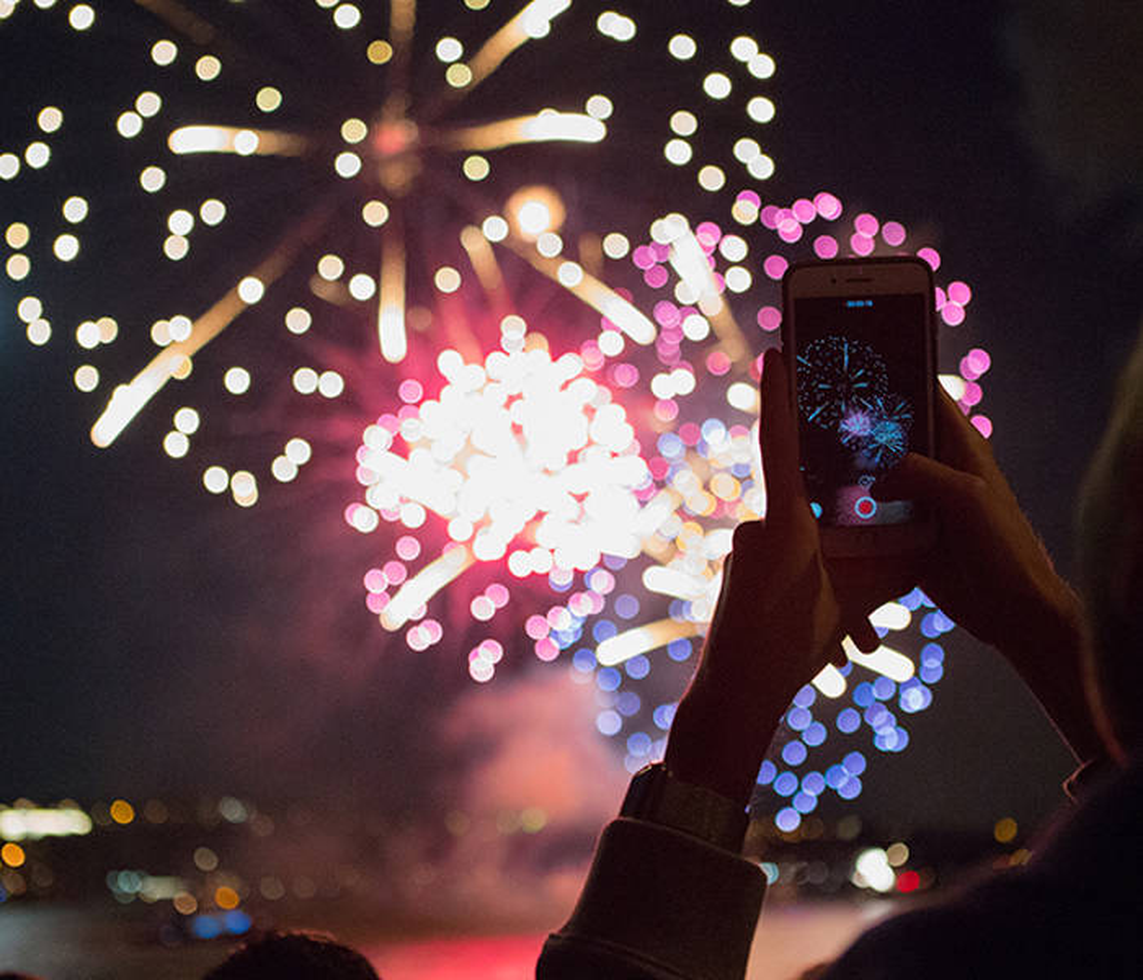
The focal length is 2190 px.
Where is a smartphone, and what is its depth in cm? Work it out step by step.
Position in the image: (861, 394)
Opposite edges: (858, 260), (867, 554)
Apparent span = sqrt((867 - 858)^2 + (554 - 260)^2) = 294 px
Physical span: about 13.8 cm
Distance = focal length * physical span / apparent span = 2190 * 13.8 / 294 = 102.8 cm
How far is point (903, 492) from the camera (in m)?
0.910
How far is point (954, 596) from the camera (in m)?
0.903
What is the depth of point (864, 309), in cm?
106.7
